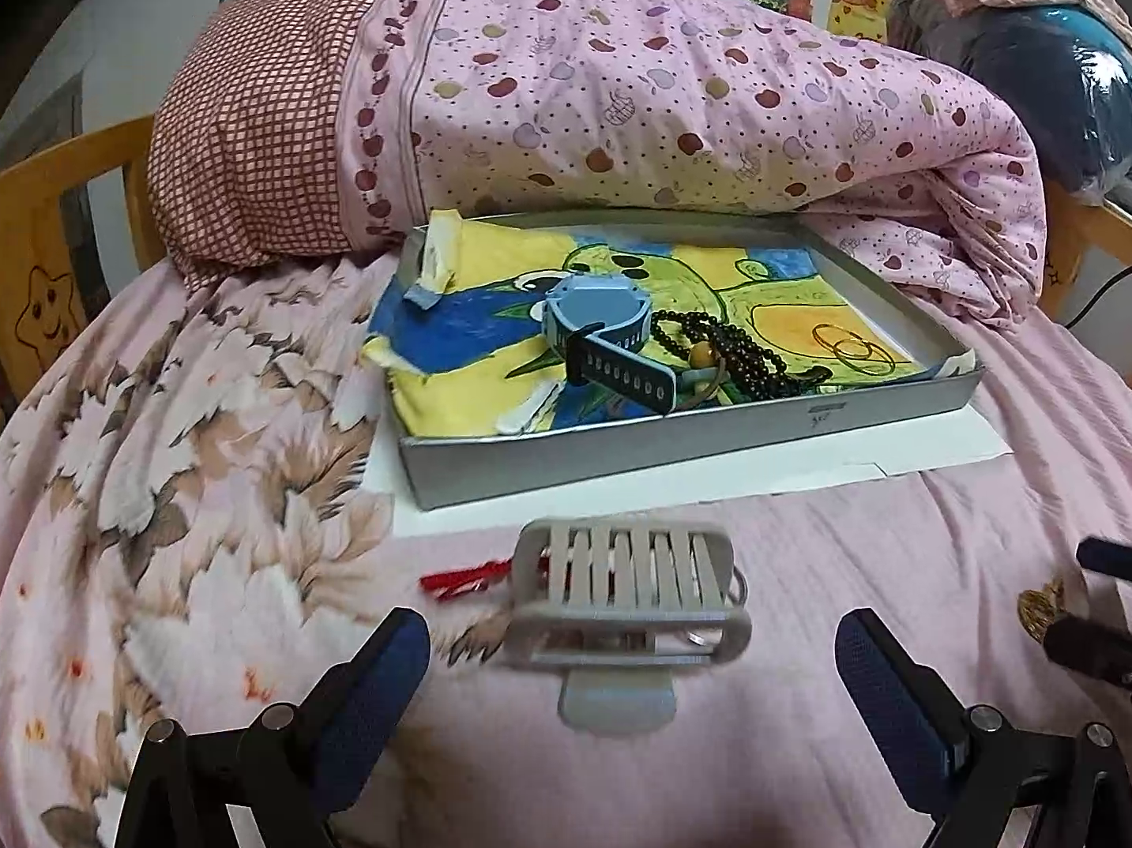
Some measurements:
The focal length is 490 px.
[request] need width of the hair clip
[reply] 5.7 centimeters
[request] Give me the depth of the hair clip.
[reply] 10.4 centimeters
